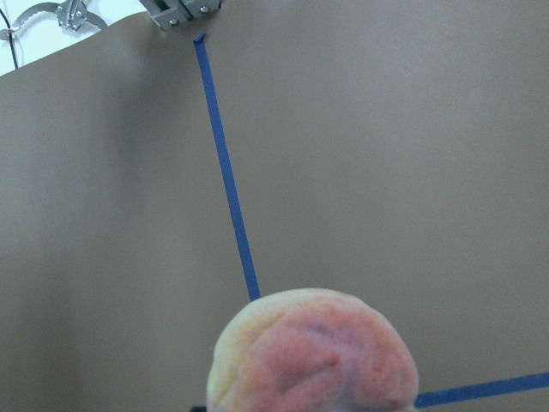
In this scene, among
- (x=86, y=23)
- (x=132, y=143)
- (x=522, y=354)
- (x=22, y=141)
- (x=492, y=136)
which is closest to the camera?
(x=522, y=354)

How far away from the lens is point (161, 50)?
397 mm

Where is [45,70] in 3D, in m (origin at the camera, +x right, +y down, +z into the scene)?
(-0.251, -0.147, 0.432)

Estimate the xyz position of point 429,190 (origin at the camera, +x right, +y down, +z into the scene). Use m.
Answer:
(0.125, -0.011, 0.319)

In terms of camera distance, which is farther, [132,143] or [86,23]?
[86,23]

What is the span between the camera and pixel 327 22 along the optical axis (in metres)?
0.358

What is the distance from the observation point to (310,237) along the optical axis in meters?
0.338

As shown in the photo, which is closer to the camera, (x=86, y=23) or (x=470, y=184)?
(x=470, y=184)

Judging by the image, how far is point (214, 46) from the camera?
383 mm

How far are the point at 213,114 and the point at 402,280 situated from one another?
22.4 centimetres

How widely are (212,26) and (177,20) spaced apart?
0.034 meters

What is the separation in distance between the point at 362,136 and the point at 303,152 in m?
0.052

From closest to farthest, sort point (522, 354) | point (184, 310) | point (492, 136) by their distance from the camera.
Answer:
1. point (522, 354)
2. point (492, 136)
3. point (184, 310)

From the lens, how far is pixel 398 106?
334 mm

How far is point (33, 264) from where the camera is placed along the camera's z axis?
406 millimetres

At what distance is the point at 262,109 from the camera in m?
0.363

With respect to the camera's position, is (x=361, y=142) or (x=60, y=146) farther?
(x=60, y=146)

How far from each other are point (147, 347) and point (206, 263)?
95mm

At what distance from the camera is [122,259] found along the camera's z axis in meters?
0.381

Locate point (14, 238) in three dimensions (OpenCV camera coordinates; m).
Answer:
(-0.275, 0.035, 0.416)

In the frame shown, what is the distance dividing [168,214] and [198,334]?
113 mm

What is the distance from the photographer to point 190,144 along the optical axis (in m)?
0.377

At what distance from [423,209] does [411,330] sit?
9.6 centimetres
